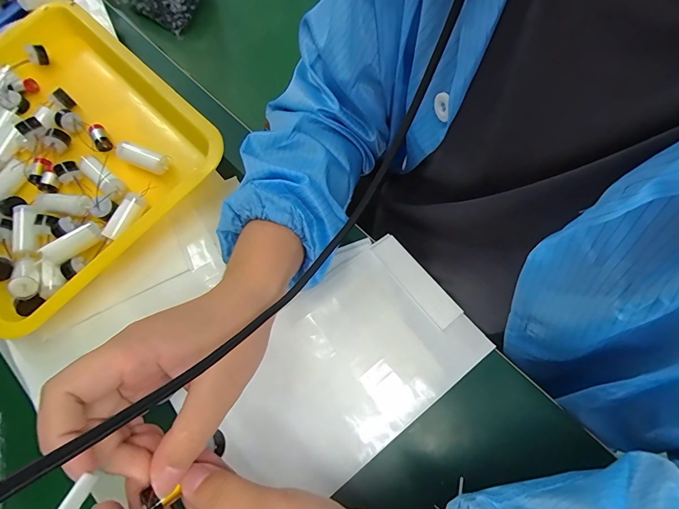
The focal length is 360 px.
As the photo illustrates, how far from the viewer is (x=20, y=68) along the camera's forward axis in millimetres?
416

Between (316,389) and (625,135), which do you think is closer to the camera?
(625,135)

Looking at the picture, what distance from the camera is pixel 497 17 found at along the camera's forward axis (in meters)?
0.193

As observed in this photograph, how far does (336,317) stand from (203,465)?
16.1 cm

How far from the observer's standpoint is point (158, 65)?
59.9 cm

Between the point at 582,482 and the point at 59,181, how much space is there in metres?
0.509

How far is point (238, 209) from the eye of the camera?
29.5cm

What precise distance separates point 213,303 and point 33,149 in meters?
0.316

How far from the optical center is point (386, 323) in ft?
1.128

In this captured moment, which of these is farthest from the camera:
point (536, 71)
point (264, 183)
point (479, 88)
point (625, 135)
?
point (264, 183)

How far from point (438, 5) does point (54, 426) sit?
0.994 ft

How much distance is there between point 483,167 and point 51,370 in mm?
418

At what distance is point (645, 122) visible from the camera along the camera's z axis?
0.156 m

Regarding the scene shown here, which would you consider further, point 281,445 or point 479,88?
point 281,445

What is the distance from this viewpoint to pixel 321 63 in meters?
0.339

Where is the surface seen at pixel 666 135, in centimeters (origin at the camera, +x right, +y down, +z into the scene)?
(13.5, -4.9, 15.0)

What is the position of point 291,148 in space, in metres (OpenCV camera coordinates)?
(-0.043, -0.094, 0.324)

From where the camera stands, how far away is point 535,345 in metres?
0.292

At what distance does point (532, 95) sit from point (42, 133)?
44.7 cm

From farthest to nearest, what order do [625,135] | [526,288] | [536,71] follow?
[526,288] → [536,71] → [625,135]

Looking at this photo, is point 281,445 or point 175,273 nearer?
point 281,445

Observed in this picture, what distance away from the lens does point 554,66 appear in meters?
0.181

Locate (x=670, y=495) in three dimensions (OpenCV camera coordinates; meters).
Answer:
(0.186, 0.136, 0.205)
